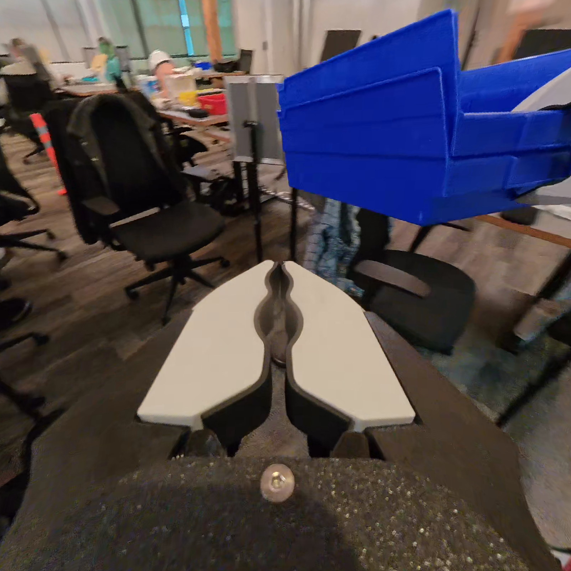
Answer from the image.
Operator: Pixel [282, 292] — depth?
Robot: approx. 12.0cm
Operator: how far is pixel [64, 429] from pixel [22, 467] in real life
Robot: approx. 157.8cm
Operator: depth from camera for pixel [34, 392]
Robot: approx. 130.3cm
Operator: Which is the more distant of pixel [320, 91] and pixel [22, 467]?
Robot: pixel [22, 467]
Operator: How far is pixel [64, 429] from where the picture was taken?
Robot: approx. 6.0cm
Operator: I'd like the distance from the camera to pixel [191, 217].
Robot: approx. 163.1cm
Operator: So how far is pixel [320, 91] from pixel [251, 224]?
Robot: approx. 230.3cm
